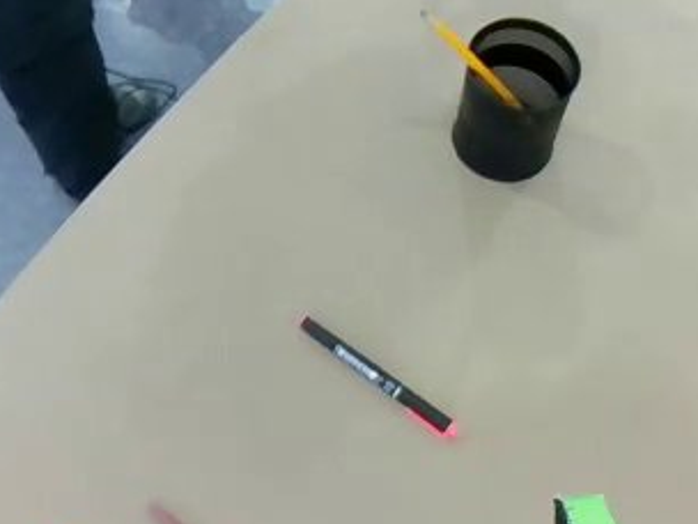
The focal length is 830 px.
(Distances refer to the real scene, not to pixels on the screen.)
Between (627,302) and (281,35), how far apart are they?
369mm

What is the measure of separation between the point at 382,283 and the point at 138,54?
143.8 centimetres

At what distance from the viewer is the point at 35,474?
55.1 centimetres

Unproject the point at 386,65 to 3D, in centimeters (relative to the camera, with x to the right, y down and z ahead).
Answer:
(3.3, -16.7, 69.6)

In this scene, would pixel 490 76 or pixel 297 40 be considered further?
pixel 297 40

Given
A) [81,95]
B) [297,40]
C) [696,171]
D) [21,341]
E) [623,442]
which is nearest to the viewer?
[623,442]

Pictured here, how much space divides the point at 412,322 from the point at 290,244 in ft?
0.360

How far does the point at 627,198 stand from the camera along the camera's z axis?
64.0 cm

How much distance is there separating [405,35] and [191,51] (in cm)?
125.0

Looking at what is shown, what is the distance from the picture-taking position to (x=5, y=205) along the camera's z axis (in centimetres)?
173.1

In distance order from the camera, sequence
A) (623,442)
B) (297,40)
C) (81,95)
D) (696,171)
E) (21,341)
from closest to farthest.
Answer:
(623,442), (21,341), (696,171), (297,40), (81,95)

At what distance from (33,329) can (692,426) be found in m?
0.495

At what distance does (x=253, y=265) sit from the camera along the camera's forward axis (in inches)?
24.38

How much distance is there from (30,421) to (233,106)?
0.302m

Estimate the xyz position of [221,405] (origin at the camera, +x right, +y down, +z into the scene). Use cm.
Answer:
(-8.9, 10.0, 57.3)

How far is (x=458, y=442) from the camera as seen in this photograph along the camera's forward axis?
561mm

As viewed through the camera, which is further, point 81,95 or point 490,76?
point 81,95

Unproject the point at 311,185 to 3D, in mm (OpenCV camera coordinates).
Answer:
(-29, -60, 648)

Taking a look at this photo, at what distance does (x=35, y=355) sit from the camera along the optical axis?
59.0 centimetres

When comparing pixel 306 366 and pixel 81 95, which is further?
pixel 81 95

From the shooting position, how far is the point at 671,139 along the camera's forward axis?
0.665 m

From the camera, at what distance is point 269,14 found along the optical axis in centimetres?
72.3

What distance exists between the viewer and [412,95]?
0.683m
